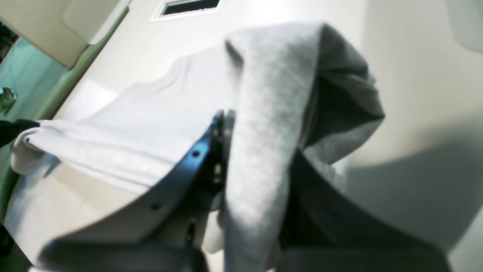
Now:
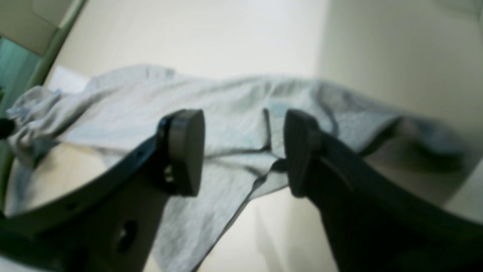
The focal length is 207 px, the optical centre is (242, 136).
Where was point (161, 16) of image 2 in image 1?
[196, 38]
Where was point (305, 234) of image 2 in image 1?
hidden
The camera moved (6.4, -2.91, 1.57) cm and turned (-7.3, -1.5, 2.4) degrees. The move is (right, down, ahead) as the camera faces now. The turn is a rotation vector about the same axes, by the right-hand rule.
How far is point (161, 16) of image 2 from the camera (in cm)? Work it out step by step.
Match in image 1: (196, 38)
Lens distortion: small
With the camera's turn undone = (196, 38) rotated by (7.3, 1.5, -2.4) degrees = (194, 6)
Parallax in x = 194 - 161 = 33 px
Pixels from centre = 194 - 242 = -48 px
Depth = (focal length * move right - pixels from centre * move ahead) / parallax = (207 * 6.4 - (-48) * 1.57) / 33 = (1324.8 - (-75.36)) / 33 = 1400.16 / 33 = 42.4 cm
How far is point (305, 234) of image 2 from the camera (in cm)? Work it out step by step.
Match in image 1: hidden, so can't triangulate
Estimated depth: about 23.7 cm
